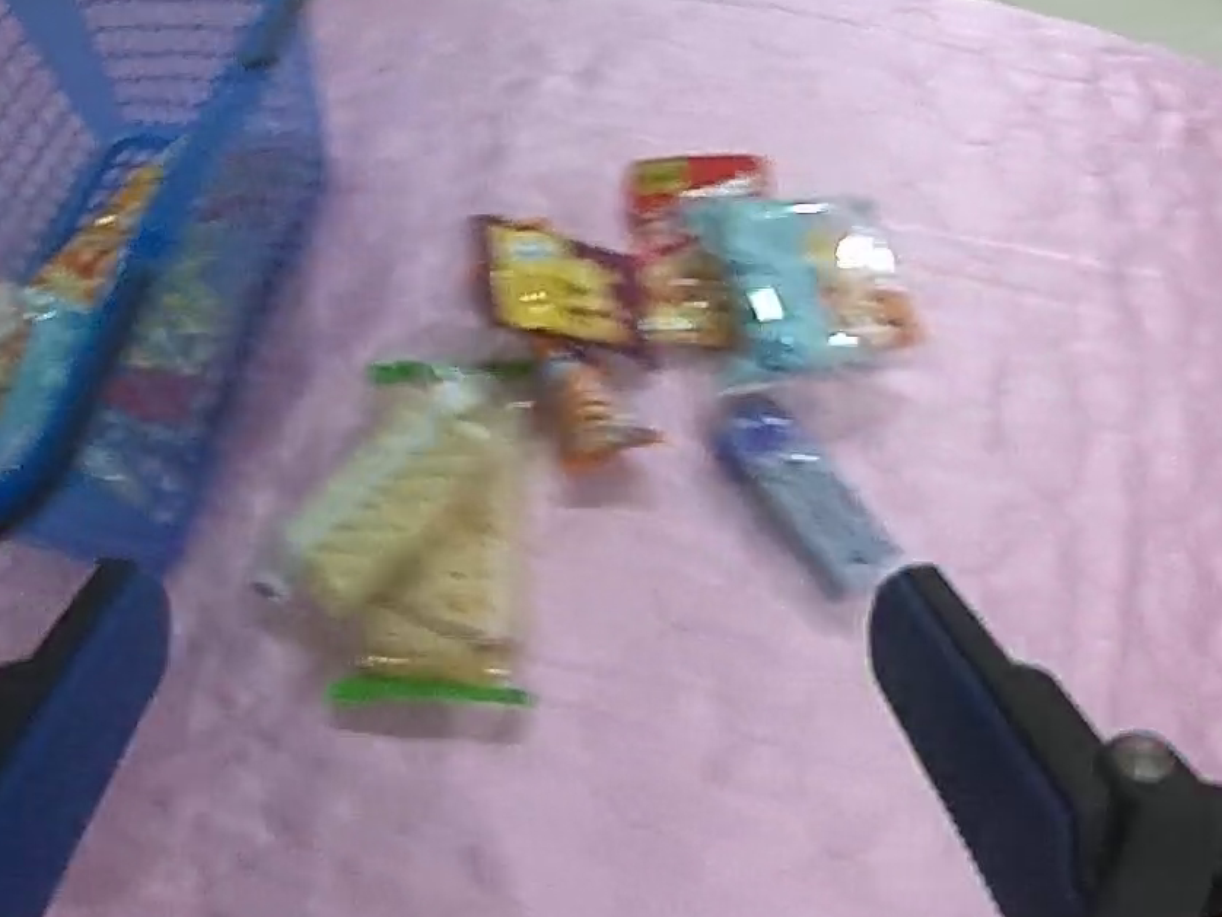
If a person described the cracker pack seen at (420, 540) as being to the left of the blue bar seen at (798, 496) here, did they make an error?
no
Which side of the blue bar seen at (798, 496), right or left in the image, would need padding to protect it from a sideways knock against the cracker pack seen at (420, 540)?
left
